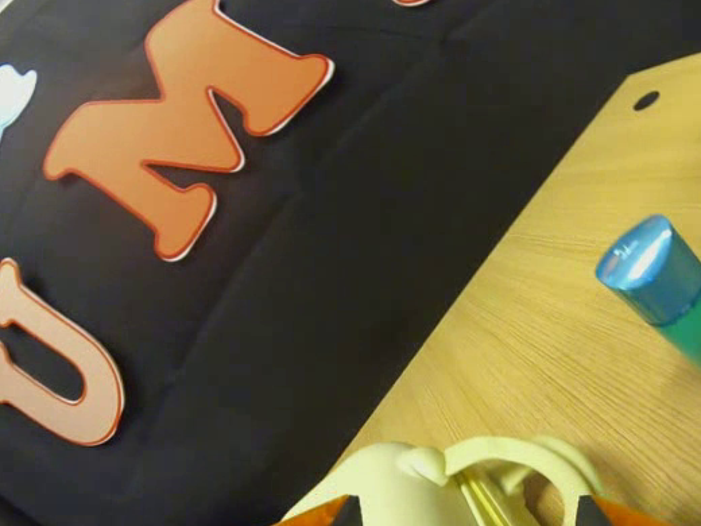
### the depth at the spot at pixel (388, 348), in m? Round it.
0.64 meters.

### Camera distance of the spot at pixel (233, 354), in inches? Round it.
24 inches.

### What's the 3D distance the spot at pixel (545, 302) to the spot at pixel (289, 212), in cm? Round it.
36 centimeters.

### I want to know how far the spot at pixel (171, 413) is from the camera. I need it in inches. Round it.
24 inches.

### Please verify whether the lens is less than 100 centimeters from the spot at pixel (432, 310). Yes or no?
Yes.

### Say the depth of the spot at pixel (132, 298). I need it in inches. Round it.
23 inches.

